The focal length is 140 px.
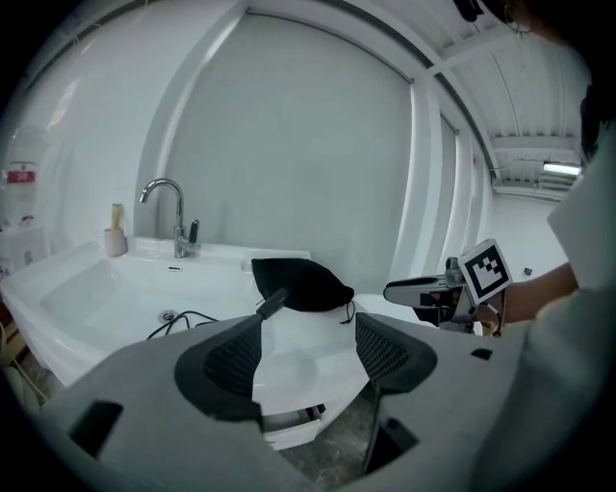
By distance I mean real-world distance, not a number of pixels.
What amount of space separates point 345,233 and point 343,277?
30.0 centimetres

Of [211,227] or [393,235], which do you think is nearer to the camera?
[211,227]

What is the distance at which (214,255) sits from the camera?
489 mm

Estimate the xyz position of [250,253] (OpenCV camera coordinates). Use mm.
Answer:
(-226, 32, 550)

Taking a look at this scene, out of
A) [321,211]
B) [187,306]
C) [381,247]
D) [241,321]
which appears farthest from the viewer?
[381,247]

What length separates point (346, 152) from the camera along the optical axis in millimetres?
772

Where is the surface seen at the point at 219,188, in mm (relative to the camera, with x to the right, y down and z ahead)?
(-421, -270, 608)

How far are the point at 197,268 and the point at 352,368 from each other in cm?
50.2

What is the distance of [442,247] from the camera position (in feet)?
3.88

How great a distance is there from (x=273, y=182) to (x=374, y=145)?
73.2cm

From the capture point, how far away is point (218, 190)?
60.6 cm

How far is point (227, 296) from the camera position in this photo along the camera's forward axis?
0.43m

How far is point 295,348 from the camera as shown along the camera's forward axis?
21.2 cm

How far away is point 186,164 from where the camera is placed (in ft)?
1.72

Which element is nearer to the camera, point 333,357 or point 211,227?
point 333,357

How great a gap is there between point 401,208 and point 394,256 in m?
0.39

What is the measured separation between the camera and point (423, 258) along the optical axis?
0.98 meters

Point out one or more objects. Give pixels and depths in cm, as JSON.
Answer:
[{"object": "bag", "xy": [299, 282], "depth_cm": 35.1}]
